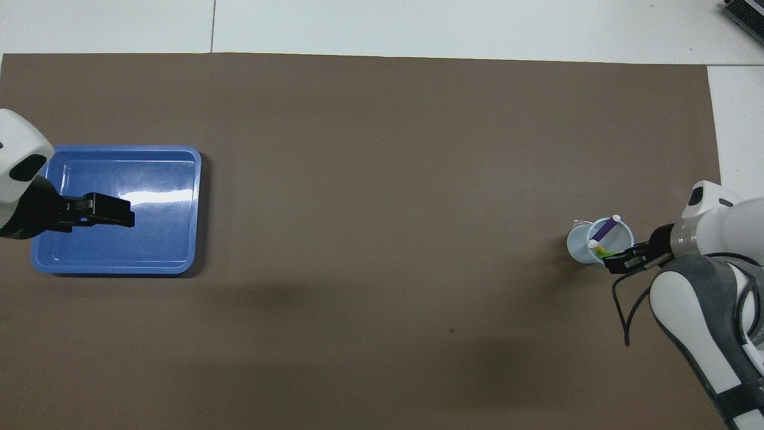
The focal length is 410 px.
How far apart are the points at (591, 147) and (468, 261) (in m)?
0.381
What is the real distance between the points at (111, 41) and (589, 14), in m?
1.109
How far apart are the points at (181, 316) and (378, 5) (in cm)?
81.7
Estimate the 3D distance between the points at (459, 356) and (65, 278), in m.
0.833
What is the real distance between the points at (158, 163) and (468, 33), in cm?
75.4
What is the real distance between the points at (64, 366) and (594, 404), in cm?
107.4
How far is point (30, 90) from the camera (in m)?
0.925
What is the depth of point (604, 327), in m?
0.855
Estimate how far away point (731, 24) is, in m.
0.953
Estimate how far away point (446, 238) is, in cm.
88.0
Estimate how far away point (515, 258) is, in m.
0.876
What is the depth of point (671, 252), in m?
0.605
